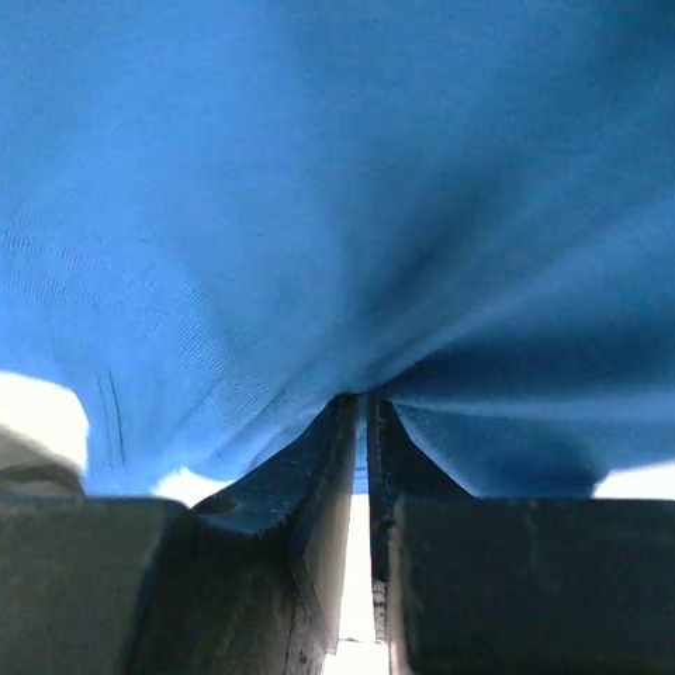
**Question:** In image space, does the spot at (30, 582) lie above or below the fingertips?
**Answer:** below

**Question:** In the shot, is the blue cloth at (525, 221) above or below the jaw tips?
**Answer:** above

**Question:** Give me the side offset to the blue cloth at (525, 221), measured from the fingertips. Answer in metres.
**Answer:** 0.032 to the right

